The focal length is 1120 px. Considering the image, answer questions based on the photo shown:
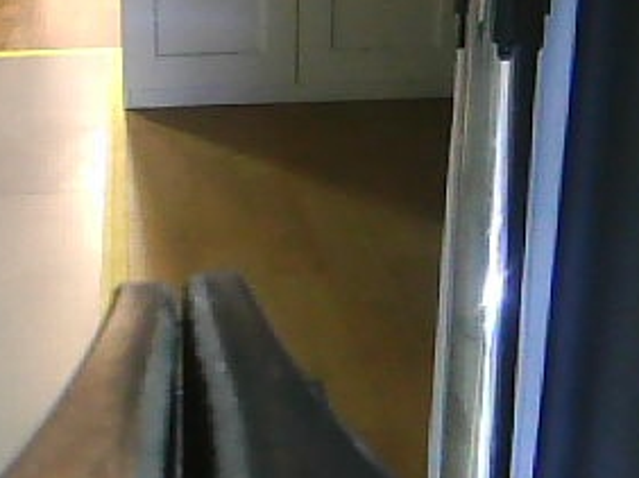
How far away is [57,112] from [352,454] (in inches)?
124.74

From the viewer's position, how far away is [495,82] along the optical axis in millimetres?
935

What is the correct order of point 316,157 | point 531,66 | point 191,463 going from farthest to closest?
point 316,157 → point 531,66 → point 191,463

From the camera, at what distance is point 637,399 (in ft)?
3.766

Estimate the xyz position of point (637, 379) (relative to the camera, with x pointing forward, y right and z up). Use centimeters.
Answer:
(114.3, 29.5, -12.7)

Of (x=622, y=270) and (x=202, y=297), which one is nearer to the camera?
(x=202, y=297)

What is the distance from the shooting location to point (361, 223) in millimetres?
2478

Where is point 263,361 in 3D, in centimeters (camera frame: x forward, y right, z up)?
(10.0, -0.5, -1.0)

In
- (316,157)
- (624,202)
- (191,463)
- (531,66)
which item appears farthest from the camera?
(316,157)

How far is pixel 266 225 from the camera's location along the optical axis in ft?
8.090

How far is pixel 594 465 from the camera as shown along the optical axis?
1262 mm

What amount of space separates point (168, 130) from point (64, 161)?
0.322 meters

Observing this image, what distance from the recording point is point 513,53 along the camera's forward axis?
35.93 inches

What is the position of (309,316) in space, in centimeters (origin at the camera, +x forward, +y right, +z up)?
(213.9, -2.1, -14.1)

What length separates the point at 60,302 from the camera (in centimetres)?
218.3

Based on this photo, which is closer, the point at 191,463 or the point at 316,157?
the point at 191,463

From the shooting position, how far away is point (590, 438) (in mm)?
1269

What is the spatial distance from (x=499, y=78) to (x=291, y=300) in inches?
51.12

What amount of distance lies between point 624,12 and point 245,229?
4.731 ft

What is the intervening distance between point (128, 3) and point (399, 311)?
4.235 feet

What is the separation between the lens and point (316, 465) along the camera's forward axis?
0.277ft

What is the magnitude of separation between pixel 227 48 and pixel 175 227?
30.91 inches
